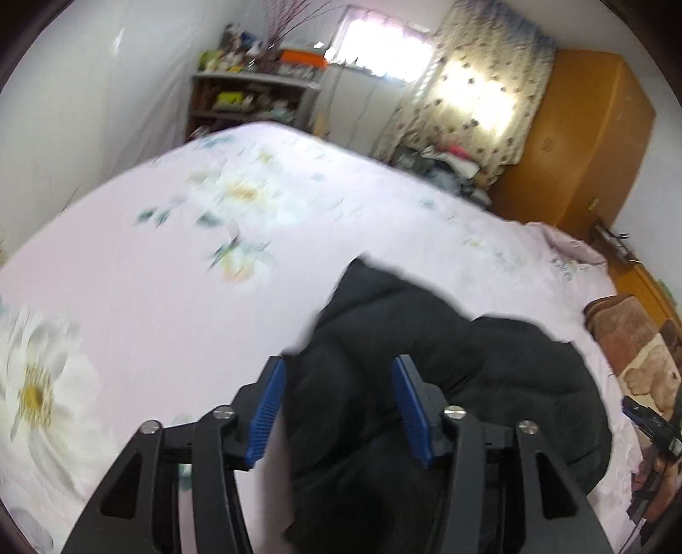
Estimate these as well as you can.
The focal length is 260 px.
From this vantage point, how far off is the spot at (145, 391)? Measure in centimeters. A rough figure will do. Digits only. 15
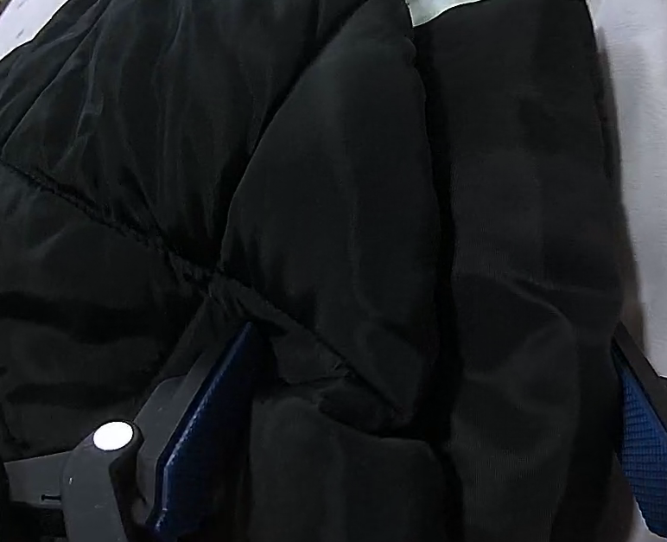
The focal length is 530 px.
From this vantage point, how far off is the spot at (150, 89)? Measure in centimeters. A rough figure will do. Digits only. 12
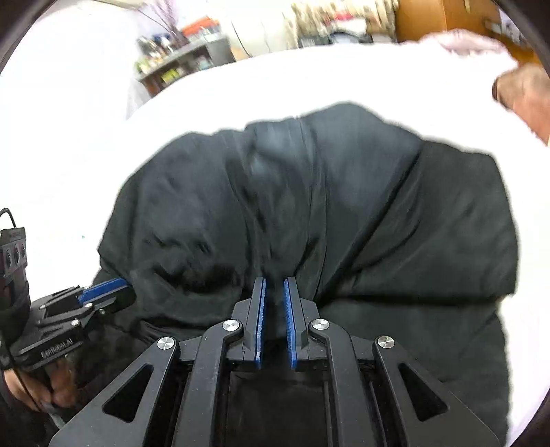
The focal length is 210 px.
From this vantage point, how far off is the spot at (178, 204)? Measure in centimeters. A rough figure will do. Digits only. 16
